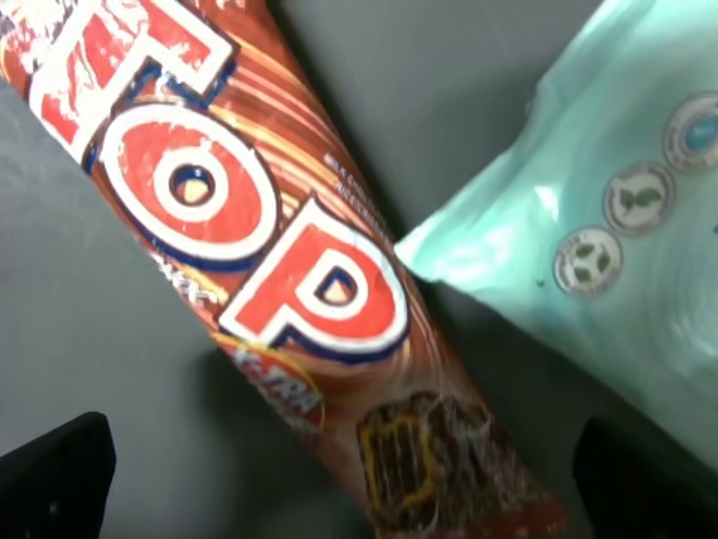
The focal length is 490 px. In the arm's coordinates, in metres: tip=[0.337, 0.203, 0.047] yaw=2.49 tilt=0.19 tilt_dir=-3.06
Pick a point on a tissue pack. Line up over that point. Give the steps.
Tissue pack: pixel (666, 255)
Going straight down, the gripper lands at: (329, 410)
Offset right in the picture ≈ 0.068 m
Offset up in the picture ≈ 0.034 m
Picture right, in the arm's axes = (cos(yaw), sin(yaw)) = (cos(2.49), sin(2.49)) = (-0.795, 0.606)
Picture up, in the arm's axes = (-sin(yaw), cos(yaw)) = (-0.606, -0.795)
Move = offset right * picture right + offset up * picture up = 0.068 * (-0.795, 0.606) + 0.034 * (-0.606, -0.795) = (-0.075, 0.014) m
Goal = tip + move = (0.337, 0.203) + (-0.075, 0.014) = (0.262, 0.217) m
Distance to move = sqrt((-0.075)^2 + 0.014^2) = 0.076 m
Lined up before the move (within 0.02 m)? 0.076 >= 0.02, so no
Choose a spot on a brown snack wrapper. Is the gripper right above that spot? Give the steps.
Brown snack wrapper: pixel (234, 255)
Going straight down, the gripper lands at: (329, 410)
Offset right in the picture ≈ -0.018 m
Offset up in the picture ≈ 0.035 m
Picture right, in the arm's axes = (cos(yaw), sin(yaw)) = (cos(2.49), sin(2.49)) = (-0.795, 0.606)
Picture up, in the arm's axes = (-sin(yaw), cos(yaw)) = (-0.606, -0.795)
Move = offset right * picture right + offset up * picture up = -0.018 * (-0.795, 0.606) + 0.035 * (-0.606, -0.795) = (-0.007, -0.039) m
Goal = tip + move = (0.337, 0.203) + (-0.007, -0.039) = (0.330, 0.164) m
Distance to move = sqrt((-0.007)^2 + (-0.039)^2) = 0.040 m
Lined up (within 0.02 m)? 0.040 >= 0.02, so no
